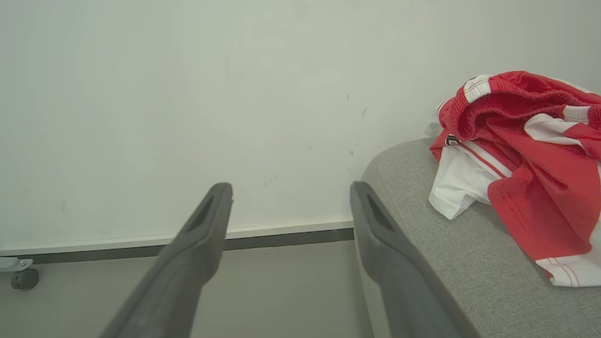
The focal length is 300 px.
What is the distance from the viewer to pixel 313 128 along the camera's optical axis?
655 millimetres

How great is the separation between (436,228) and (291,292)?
0.45 m

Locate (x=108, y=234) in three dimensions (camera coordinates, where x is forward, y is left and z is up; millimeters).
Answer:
(806, 536, -184)

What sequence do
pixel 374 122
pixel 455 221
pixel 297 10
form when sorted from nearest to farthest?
pixel 455 221, pixel 297 10, pixel 374 122

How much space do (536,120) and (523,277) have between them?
154mm

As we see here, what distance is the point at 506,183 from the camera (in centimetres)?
27.9

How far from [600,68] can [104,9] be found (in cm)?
97.6

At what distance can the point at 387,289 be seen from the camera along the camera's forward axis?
0.247ft

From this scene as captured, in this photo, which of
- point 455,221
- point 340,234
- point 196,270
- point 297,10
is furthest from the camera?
point 340,234

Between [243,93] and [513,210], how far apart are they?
51.5cm

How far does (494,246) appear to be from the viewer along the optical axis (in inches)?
10.72

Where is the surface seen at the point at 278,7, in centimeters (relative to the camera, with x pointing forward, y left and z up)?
(55.2, 4.2, 29.4)

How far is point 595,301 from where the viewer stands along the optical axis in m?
0.20

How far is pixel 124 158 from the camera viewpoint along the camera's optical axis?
0.70 metres

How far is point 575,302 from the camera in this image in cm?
20.8

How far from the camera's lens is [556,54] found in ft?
1.86

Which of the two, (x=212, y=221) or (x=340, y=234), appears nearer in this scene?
(x=212, y=221)

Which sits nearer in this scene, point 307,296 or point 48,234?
point 307,296

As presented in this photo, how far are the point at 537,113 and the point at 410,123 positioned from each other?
353 mm

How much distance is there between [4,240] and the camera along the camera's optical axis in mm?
829

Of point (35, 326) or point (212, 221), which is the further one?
point (35, 326)

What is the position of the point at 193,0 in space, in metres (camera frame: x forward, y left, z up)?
(0.550, 0.197, 0.307)

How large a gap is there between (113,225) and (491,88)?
2.918 feet
